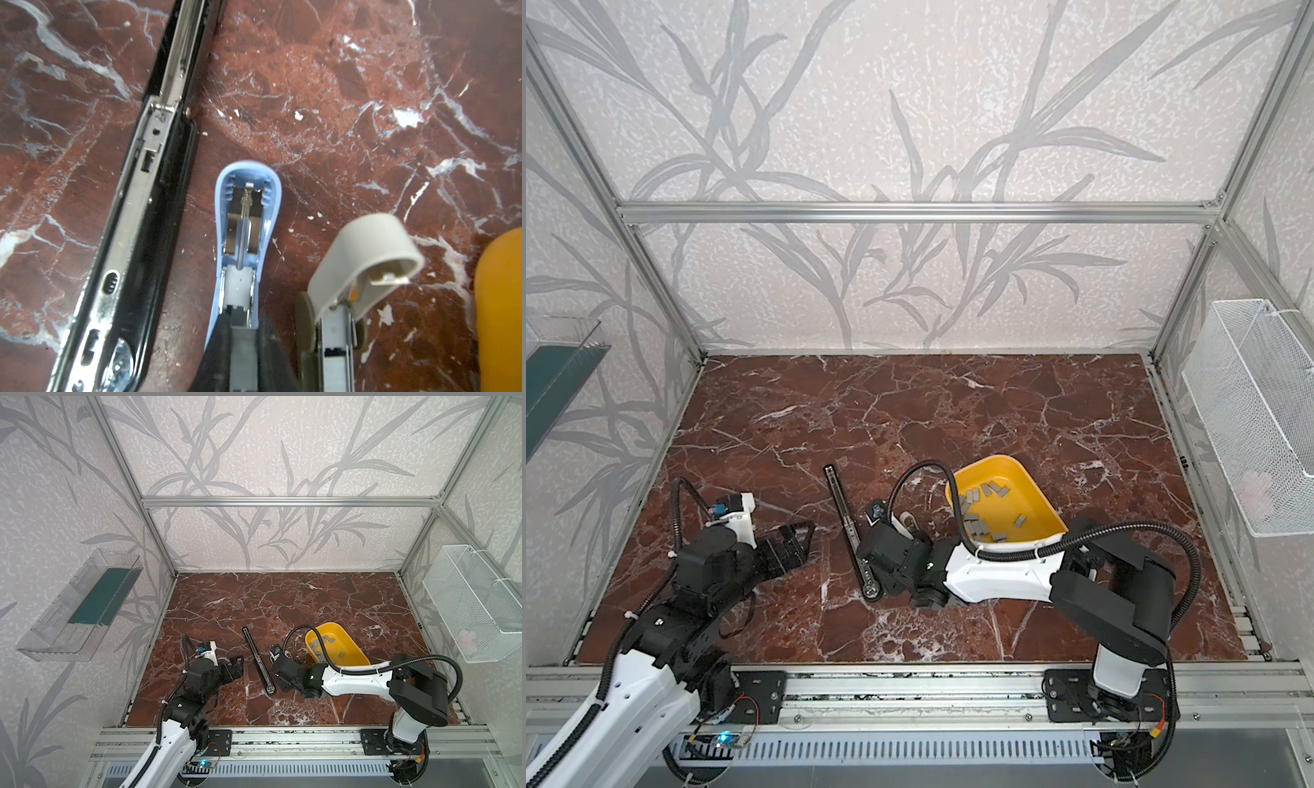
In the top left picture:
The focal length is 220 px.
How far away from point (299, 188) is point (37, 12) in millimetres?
218

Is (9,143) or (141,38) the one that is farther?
(141,38)

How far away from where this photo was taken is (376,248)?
2.81 inches

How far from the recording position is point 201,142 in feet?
0.47

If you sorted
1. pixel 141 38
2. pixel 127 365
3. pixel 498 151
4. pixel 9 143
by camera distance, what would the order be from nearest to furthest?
pixel 127 365 → pixel 9 143 → pixel 141 38 → pixel 498 151

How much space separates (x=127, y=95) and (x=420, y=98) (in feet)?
0.68

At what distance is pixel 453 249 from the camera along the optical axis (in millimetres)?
151

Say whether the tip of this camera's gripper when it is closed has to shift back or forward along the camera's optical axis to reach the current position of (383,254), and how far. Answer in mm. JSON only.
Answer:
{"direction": "back", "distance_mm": 24}

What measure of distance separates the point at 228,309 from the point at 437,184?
15.5 cm

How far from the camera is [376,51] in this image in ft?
0.57

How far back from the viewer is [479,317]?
0.448 ft

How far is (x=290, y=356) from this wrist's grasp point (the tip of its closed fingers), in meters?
0.05

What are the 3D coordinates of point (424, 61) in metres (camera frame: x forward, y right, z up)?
(0.179, 0.122, 0.095)

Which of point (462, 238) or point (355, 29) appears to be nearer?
point (462, 238)

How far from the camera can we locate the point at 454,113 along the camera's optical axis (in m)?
0.17

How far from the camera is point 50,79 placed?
136 mm

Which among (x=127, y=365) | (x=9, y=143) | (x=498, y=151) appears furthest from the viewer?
(x=498, y=151)

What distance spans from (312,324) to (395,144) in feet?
0.41

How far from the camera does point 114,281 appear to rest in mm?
91

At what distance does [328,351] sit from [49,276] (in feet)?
0.51

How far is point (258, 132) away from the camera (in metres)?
0.15

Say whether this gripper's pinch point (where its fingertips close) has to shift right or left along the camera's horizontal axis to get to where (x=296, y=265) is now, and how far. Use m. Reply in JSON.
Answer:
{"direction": "right", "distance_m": 0.031}

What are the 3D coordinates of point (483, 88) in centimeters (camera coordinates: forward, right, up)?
(18.1, 16.3, 7.5)

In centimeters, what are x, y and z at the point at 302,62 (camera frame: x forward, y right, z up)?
(16.5, 2.9, 9.1)

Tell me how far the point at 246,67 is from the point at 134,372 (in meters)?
0.18

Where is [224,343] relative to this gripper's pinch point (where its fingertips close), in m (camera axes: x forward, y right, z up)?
(-0.020, -0.003, 0.005)

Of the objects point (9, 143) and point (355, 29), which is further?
point (355, 29)
